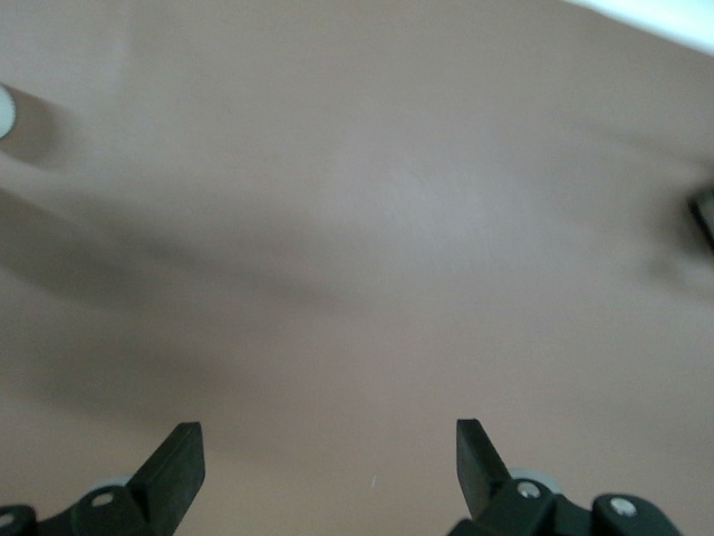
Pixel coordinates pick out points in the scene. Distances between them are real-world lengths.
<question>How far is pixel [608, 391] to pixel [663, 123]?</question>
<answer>The 3D distance between pixel [608, 391] and pixel [663, 123] comes to 13.7 inches.</answer>
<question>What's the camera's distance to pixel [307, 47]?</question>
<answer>By my estimate, pixel [307, 47] is 20.4 inches from the camera.</answer>
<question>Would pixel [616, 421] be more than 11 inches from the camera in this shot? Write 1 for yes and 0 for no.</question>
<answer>1</answer>
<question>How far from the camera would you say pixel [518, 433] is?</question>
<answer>Pixel [518, 433] sits 22.9 inches from the camera.</answer>
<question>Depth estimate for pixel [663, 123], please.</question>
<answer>The distance between the lens and pixel [663, 123] is 20.6 inches.</answer>
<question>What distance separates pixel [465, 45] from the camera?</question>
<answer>Measured from the camera, pixel [465, 45] is 20.2 inches away.</answer>
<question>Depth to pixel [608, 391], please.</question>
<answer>The distance between the camera and pixel [608, 391] comes out to 22.5 inches.</answer>
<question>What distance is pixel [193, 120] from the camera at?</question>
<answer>Pixel [193, 120] is at a depth of 20.9 inches.</answer>
